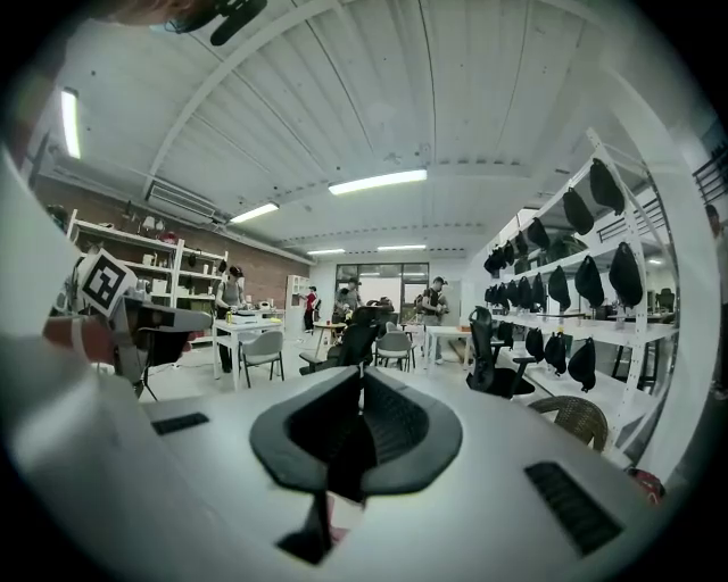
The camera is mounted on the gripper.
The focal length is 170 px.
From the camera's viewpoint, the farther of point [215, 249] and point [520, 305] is point [215, 249].
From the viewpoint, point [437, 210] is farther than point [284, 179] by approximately 0.7m.
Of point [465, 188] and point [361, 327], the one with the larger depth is point [465, 188].
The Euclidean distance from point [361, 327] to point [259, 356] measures 1.3m.
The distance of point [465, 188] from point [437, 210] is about 0.8m.
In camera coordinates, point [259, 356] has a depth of 1.7m.
